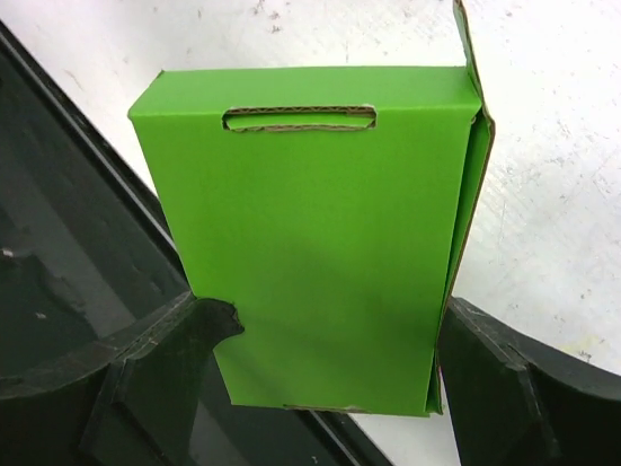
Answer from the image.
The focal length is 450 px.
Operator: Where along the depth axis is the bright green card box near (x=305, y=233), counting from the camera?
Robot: 11.8 cm
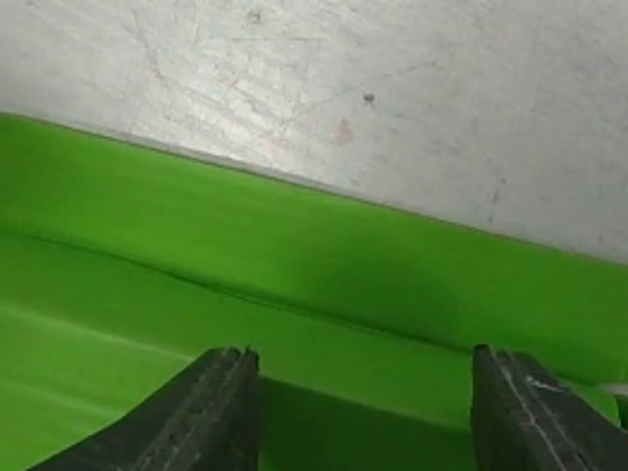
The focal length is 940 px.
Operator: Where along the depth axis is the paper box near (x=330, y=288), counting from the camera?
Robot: 16.9 cm
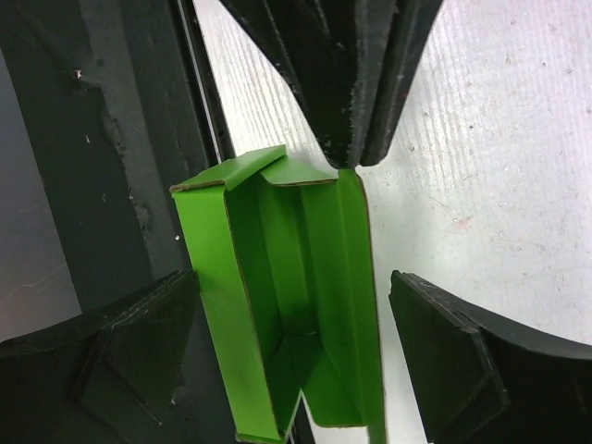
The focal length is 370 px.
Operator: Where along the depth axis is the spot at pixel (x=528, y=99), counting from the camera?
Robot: 19.8 cm
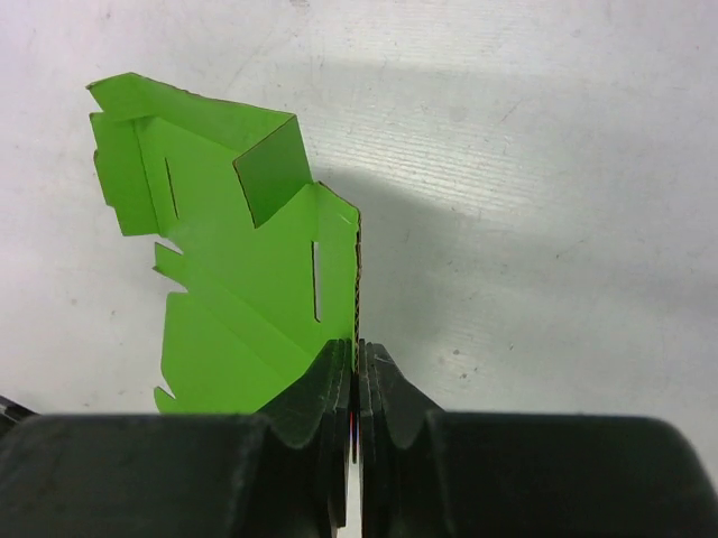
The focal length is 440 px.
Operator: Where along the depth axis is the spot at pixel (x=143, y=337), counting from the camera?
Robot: 41.8 cm
